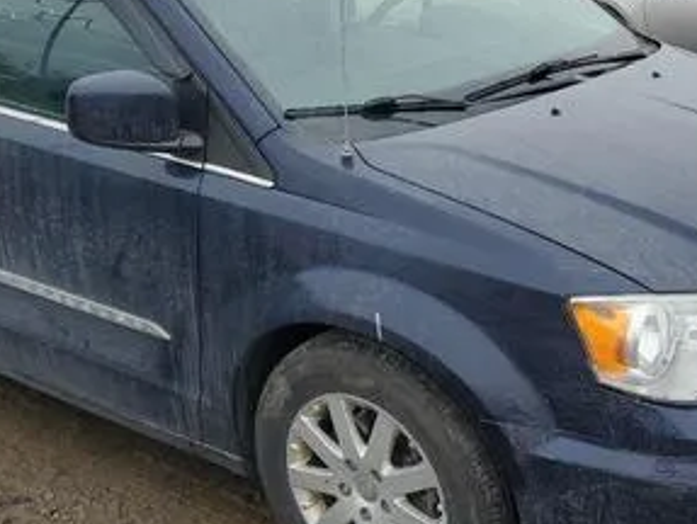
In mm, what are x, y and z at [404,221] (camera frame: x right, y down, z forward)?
(126, -91, 2884)

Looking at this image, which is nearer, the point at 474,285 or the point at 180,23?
the point at 474,285

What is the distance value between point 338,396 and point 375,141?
0.63m

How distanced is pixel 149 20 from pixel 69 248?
70cm

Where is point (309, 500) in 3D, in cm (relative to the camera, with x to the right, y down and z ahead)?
(-10, 61, 325)

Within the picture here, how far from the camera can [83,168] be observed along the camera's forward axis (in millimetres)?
3449

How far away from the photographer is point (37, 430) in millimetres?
4316

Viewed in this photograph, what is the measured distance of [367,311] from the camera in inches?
114

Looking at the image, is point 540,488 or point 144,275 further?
point 144,275

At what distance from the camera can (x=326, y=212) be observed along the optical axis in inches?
118

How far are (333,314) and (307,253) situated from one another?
167 mm

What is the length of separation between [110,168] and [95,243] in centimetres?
23

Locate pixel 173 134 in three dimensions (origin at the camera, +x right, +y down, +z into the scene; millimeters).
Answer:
(-440, -320, 3166)

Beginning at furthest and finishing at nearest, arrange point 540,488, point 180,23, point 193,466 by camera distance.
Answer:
point 193,466, point 180,23, point 540,488

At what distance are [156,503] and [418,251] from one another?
144 centimetres

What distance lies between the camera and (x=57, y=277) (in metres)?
3.63

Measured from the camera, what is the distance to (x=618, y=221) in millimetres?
2813

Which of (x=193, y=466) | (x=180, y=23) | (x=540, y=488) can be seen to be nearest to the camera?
(x=540, y=488)

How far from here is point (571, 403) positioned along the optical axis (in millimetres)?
2702

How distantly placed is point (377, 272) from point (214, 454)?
34.6 inches

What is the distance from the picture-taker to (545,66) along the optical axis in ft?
12.2

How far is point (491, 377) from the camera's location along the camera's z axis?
2.76 m
